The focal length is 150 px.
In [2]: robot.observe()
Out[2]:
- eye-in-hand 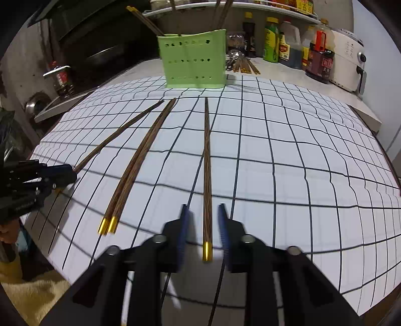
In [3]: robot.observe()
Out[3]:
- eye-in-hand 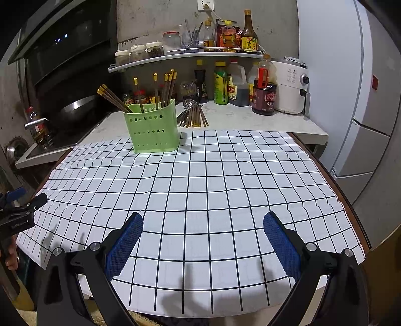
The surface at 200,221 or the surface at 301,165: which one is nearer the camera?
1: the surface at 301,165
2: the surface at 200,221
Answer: 2
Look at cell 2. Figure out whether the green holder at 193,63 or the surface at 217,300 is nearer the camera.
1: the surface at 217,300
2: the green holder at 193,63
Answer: 1
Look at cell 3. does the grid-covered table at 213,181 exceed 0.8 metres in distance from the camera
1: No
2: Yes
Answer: 1
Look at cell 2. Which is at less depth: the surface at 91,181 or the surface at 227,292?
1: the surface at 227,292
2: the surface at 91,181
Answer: 1
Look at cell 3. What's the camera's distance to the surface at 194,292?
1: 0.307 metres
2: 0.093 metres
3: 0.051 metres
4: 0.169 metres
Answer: 4
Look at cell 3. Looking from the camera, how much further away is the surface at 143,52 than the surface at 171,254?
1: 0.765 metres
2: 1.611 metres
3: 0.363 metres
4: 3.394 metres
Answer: 3
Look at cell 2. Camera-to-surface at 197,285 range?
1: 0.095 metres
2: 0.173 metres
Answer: 1
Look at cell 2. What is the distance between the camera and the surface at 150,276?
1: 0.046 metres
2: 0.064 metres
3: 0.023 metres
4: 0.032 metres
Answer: 1
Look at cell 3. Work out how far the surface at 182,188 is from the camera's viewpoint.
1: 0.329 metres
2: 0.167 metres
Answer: 1
